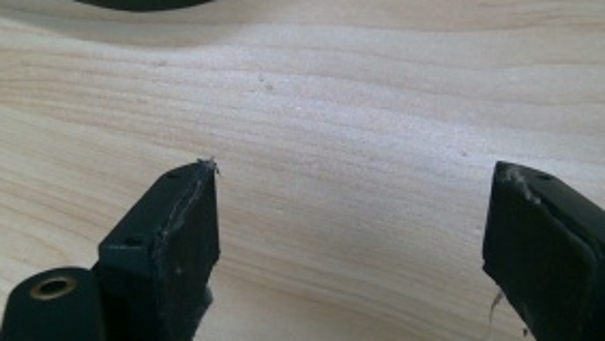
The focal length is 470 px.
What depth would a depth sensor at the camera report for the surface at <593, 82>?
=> Its depth is about 17.0 cm.
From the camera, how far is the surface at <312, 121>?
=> Maybe 16.9 cm.
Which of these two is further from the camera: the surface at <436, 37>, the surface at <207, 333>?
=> That's the surface at <436, 37>.
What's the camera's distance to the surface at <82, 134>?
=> 16.9 cm from the camera.
